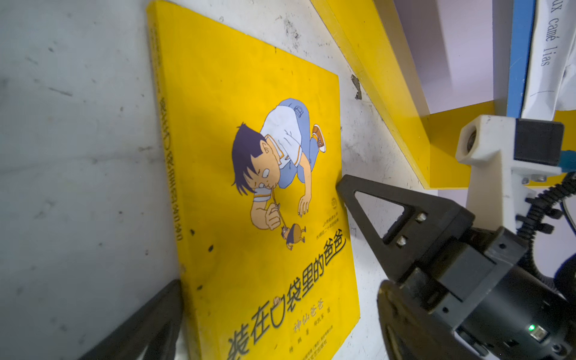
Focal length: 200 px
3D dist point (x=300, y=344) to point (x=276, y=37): 20.9 centimetres
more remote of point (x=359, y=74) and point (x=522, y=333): point (x=359, y=74)
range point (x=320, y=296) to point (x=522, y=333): 11.7 centimetres
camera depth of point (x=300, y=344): 13.8 centimetres
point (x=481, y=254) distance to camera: 11.2 centimetres
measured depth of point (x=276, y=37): 15.6 centimetres
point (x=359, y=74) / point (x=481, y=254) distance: 21.2 centimetres
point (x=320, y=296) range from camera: 15.6 centimetres
